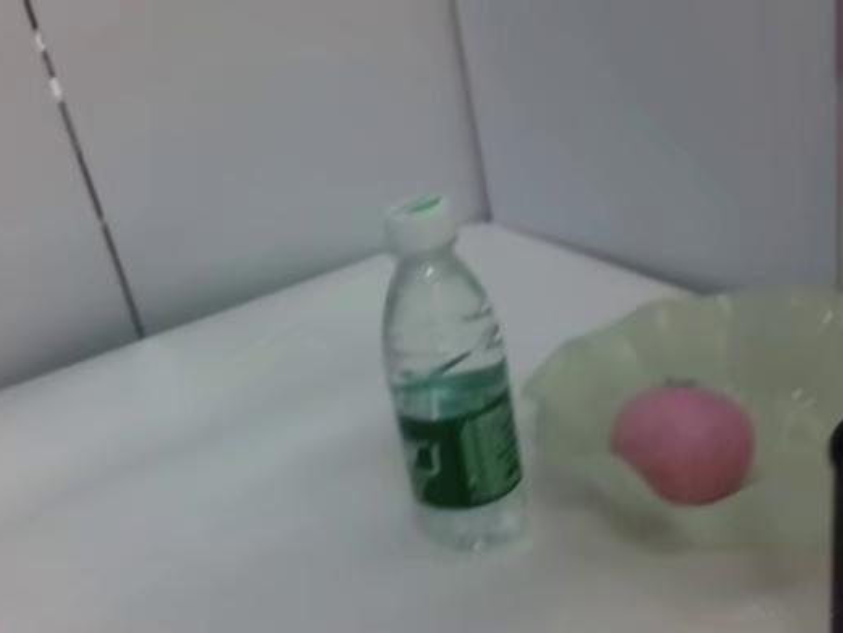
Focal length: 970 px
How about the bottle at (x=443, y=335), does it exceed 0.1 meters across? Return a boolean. false
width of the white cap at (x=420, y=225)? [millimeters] Around 31 millimeters across.
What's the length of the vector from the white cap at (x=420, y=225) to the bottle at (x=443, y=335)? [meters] The distance is about 0.053 meters.
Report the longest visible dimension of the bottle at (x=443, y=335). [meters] I'd say 0.180 meters.
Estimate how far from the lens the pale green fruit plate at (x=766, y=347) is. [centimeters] 56.0 centimeters from the camera.
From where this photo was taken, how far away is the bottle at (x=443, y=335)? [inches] Depth: 18.0 inches.
